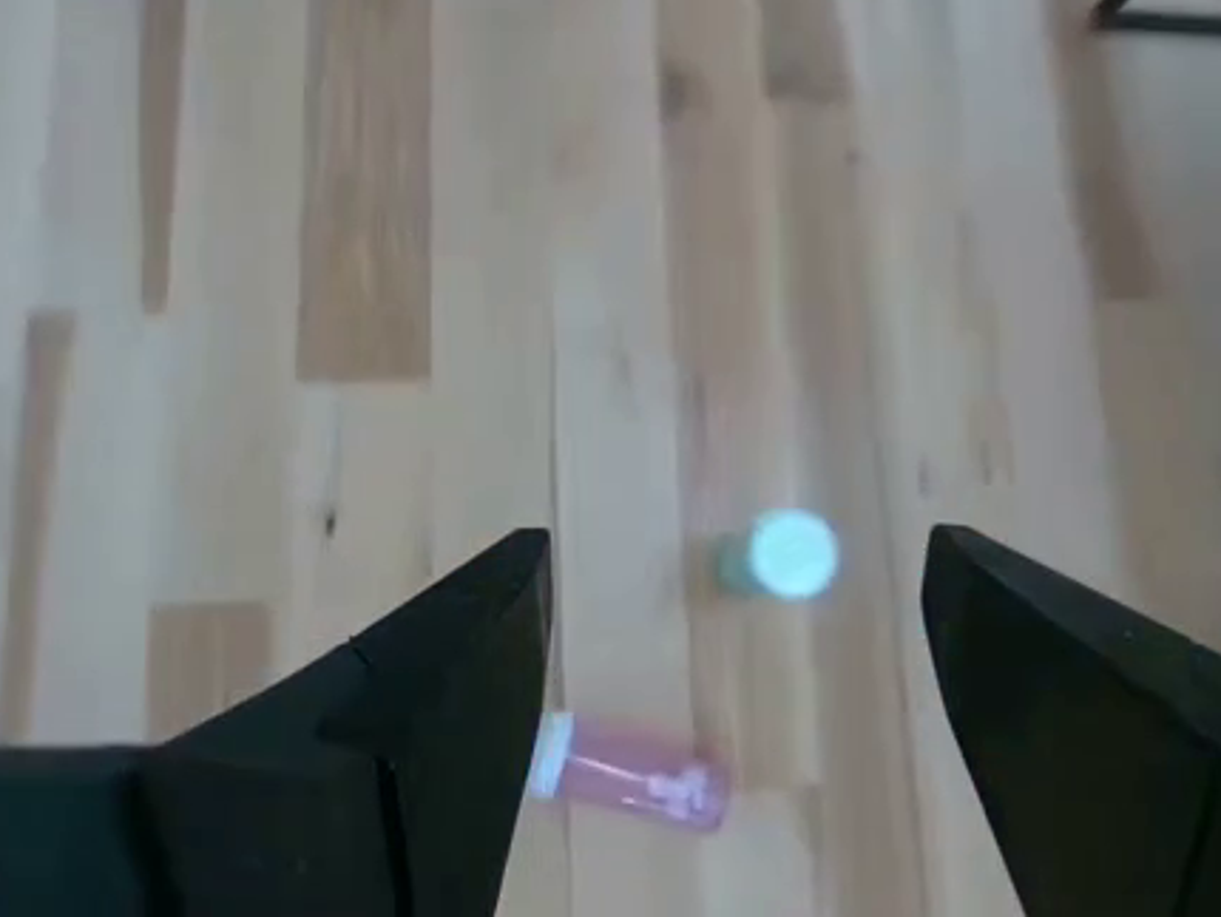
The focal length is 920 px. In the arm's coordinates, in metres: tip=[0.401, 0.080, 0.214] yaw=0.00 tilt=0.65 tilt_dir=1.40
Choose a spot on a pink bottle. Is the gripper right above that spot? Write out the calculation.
Pink bottle: at (631, 770)
Going straight down, the gripper lands at: (608, 636)
Gap right in the image ≈ 0.008 m
Gap up in the image ≈ -0.043 m
Image right, in the arm's axes = (cos(yaw), sin(yaw)) = (cos(0.00), sin(0.00)) = (1.000, 0.000)
Image up, in the arm's axes = (-sin(yaw), cos(yaw)) = (0.000, 1.000)
Move = gap right × image right + gap up × image up = 0.008 × (1.000, 0.000) + (-0.043) × (0.000, 1.000) = (0.008, -0.043) m
Target = tip + move = (0.401, 0.080) + (0.008, -0.043) = (0.409, 0.037) m
Distance to move = √(0.008² + (-0.043)²) = 0.044 m
Lined up (within 0.02 m)? 0.044 ≥ 0.02, so no
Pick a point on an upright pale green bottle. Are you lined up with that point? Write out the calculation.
Upright pale green bottle: at (790, 557)
Going straight down, the gripper lands at: (608, 636)
Gap right in the image ≈ 0.049 m
Gap up in the image ≈ 0.020 m
Image right, in the arm's axes = (cos(yaw), sin(yaw)) = (cos(0.00), sin(0.00)) = (1.000, 0.000)
Image up, in the arm's axes = (-sin(yaw), cos(yaw)) = (0.000, 1.000)
Move = gap right × image right + gap up × image up = 0.049 × (1.000, 0.000) + 0.020 × (0.000, 1.000) = (0.049, 0.020) m
Target = tip + move = (0.401, 0.080) + (0.049, 0.020) = (0.450, 0.100) m
Distance to move = √(0.049² + 0.020²) = 0.053 m
Lined up (within 0.02 m)? 0.053 ≥ 0.02, so no
